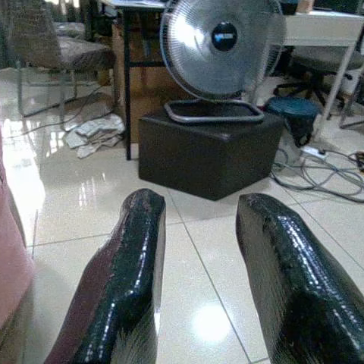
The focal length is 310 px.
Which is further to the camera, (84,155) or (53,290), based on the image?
(84,155)

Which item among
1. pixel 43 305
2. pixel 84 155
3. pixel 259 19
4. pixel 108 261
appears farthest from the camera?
pixel 84 155

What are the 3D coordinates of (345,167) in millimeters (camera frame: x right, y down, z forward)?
(785, -68, 1489)

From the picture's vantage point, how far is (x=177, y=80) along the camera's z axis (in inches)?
43.68

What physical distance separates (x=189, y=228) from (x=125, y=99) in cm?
61.6

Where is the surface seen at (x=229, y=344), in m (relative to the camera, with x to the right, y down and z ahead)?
(0.122, 0.420, 0.803)

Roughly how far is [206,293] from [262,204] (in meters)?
0.89

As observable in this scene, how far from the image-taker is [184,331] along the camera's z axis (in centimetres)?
81.8

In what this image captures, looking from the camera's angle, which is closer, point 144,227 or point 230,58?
point 144,227

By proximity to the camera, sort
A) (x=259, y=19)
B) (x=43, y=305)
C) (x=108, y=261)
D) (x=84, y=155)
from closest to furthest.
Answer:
(x=108, y=261) → (x=43, y=305) → (x=259, y=19) → (x=84, y=155)

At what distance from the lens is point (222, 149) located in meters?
1.08

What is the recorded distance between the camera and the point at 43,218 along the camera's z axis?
1.10m

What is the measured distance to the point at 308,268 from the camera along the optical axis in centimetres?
6.2

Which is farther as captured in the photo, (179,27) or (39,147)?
(39,147)

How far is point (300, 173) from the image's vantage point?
1.43 metres

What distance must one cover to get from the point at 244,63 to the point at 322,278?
1.12 meters

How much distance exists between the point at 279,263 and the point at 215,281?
924 mm

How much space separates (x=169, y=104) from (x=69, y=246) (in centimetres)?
64.7

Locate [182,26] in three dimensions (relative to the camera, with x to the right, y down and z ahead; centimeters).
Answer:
(0.4, -53.5, 105.2)

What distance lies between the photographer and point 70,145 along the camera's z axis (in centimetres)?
150.3

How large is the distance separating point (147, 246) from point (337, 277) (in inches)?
1.54

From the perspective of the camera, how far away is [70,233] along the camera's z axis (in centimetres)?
105.2

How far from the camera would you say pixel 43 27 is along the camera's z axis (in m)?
1.35
